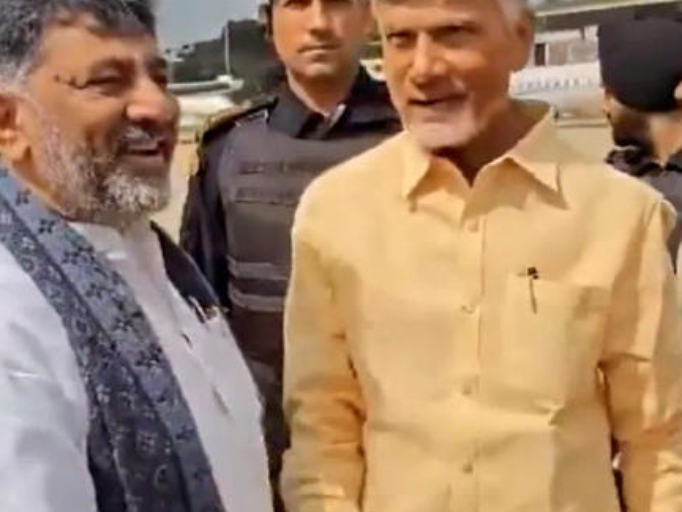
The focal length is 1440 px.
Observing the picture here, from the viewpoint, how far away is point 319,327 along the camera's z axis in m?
1.66

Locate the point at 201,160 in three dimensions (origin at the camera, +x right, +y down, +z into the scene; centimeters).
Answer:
(-24, -16, 243)

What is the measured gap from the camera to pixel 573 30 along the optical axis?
462cm

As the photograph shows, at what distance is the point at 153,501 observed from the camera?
1.25m

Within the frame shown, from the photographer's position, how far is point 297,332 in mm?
1667

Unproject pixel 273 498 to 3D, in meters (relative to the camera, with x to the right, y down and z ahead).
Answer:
(-0.08, 0.28, 1.67)

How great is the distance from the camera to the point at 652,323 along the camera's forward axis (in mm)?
1601

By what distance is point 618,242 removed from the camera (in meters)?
1.60

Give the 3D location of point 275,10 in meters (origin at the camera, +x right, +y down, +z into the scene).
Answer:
(-0.11, -0.41, 2.42)

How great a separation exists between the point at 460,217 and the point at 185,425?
1.51ft

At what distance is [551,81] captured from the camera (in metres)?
3.97

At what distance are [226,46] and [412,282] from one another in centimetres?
232

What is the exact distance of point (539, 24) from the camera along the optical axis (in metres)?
1.75

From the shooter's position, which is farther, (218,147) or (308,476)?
(218,147)

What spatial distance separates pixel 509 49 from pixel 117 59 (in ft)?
1.61

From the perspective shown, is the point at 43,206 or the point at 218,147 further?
the point at 218,147

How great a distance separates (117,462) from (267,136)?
1171 mm

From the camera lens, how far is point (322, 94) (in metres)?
2.34

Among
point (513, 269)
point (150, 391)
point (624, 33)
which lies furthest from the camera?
point (624, 33)

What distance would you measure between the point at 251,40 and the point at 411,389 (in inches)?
55.3

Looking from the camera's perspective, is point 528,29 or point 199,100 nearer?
point 528,29

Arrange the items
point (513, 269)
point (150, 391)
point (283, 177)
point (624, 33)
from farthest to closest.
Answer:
point (624, 33) > point (283, 177) > point (513, 269) > point (150, 391)

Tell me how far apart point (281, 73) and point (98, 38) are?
3.73 feet
